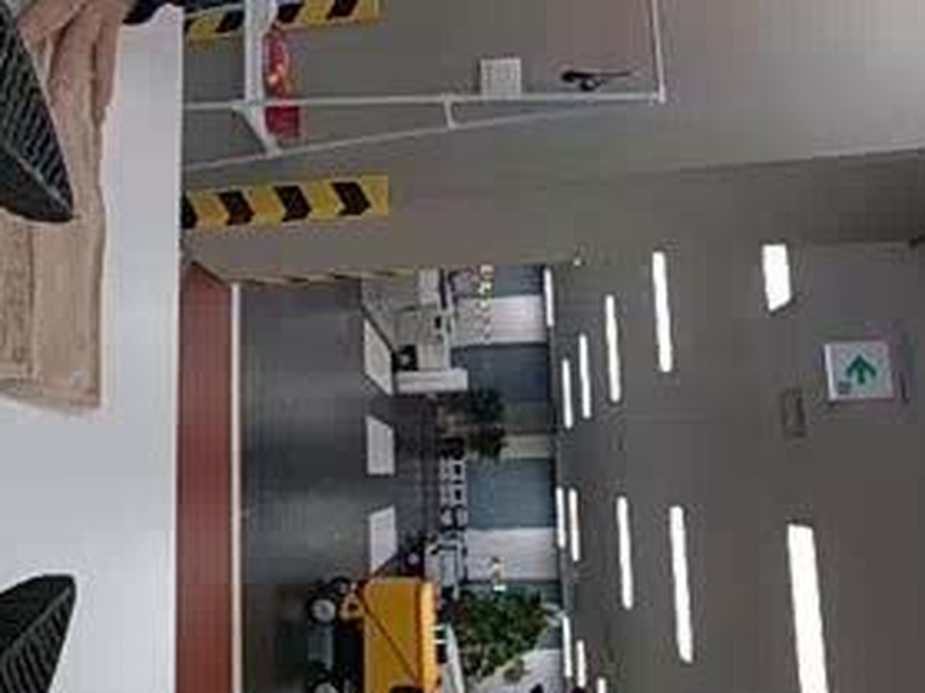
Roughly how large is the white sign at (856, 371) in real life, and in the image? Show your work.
Actual span ≈ 24.2 cm
Edges: (827, 371), (893, 371)
Span in the image = 893 - 827 = 66 px
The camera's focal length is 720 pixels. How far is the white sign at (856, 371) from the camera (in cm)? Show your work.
Distance from the camera = focal length * actual span / span in the image = 720 * 24.2 / 66 = 264.0 cm
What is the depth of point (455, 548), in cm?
1008.1
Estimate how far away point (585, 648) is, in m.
10.41
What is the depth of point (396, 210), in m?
2.33
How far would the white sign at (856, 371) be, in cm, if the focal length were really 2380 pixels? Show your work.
Distance from the camera = focal length * actual span / span in the image = 2380 * 24.2 / 66 = 872.7 cm
